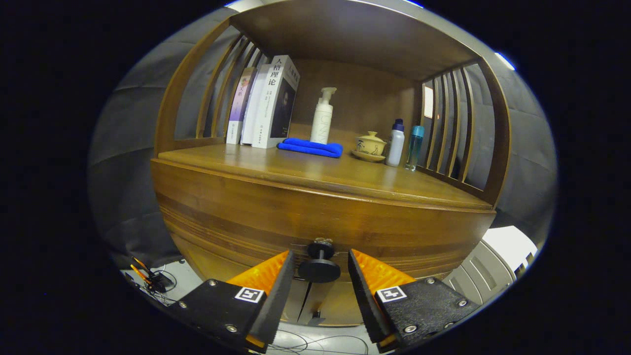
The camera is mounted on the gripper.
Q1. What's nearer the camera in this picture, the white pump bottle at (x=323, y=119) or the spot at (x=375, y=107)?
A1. Pretty sure it's the white pump bottle at (x=323, y=119).

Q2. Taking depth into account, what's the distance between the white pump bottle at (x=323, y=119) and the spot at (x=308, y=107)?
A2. Best guess: 12.7 cm.

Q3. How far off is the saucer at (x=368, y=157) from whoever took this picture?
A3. Estimated at 35.6 cm.

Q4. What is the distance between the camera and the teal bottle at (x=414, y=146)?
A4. Somewhere near 36.7 cm.

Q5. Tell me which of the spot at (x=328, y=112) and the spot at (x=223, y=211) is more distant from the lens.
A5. The spot at (x=328, y=112) is more distant.

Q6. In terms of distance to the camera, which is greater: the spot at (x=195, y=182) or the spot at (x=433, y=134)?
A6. Looks like the spot at (x=433, y=134).

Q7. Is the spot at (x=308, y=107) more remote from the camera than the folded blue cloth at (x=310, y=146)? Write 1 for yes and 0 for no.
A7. 1

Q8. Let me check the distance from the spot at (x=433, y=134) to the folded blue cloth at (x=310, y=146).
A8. Approximately 32.8 cm.

